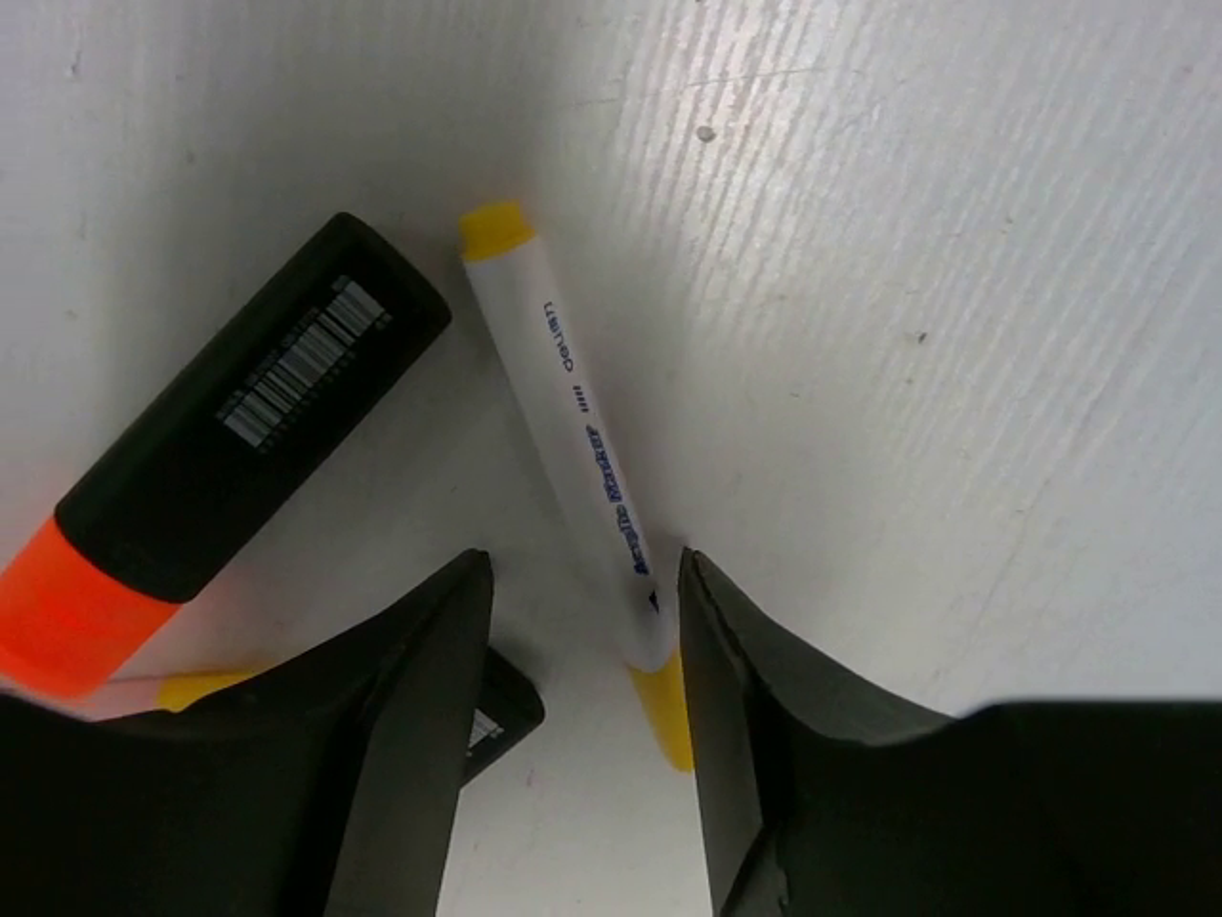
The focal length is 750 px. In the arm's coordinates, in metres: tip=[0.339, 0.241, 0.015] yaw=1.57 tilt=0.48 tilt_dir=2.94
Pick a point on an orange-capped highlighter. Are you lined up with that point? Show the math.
Orange-capped highlighter: at (193, 478)
Where the gripper would land: (579, 553)
Gap right in the image ≈ -0.065 m
Gap up in the image ≈ 0.024 m
Image right, in the arm's axes = (cos(yaw), sin(yaw)) = (cos(1.57), sin(1.57)) = (0.001, 1.000)
Image up, in the arm's axes = (-sin(yaw), cos(yaw)) = (-1.000, 0.001)
Move = gap right × image right + gap up × image up = -0.065 × (0.001, 1.000) + 0.024 × (-1.000, 0.001) = (-0.024, -0.065) m
Goal = tip + move = (0.339, 0.241) + (-0.024, -0.065) = (0.315, 0.176) m
Length of the move = √((-0.024)² + (-0.065)²) = 0.069 m
Lined up (within 0.02 m)? 0.069 ≥ 0.02, so no
